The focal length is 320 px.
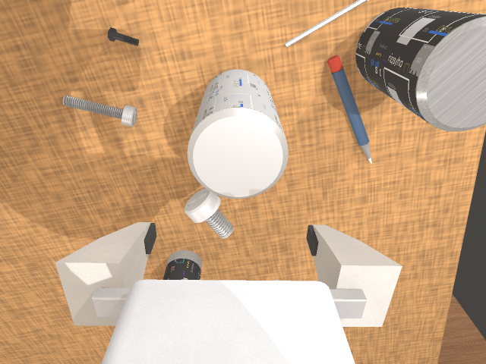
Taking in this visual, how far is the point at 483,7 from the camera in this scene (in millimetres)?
276

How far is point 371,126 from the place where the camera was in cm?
32.8

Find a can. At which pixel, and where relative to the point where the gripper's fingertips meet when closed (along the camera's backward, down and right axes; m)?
(238, 137), offset (-0.032, -0.053, 0.003)

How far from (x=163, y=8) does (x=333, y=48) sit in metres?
0.151

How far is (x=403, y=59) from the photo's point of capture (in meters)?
0.206

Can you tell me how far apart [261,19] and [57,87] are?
0.650ft

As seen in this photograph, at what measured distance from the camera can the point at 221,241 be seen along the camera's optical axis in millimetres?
401

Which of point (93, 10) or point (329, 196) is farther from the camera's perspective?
point (329, 196)

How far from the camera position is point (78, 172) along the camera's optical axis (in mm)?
349

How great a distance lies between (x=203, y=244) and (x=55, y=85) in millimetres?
233

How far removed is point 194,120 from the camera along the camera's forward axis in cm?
32.2

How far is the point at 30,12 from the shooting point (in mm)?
272

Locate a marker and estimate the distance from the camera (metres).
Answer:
(349, 104), 0.305 metres

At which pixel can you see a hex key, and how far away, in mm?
(324,22), 276 mm

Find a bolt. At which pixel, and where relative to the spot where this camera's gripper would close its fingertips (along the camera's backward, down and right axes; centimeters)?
[207, 210], offset (-16.4, 0.4, -3.1)

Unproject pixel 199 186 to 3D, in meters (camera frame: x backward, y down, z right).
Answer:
(-0.360, 0.005, -0.049)

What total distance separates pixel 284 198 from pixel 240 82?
16.2 cm

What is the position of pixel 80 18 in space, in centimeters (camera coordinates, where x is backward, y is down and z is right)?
(-27.4, -13.9, -13.8)

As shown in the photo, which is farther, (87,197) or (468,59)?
(87,197)

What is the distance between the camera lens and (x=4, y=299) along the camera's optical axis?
446 millimetres

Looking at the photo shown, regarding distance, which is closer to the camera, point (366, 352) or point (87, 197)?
point (87, 197)
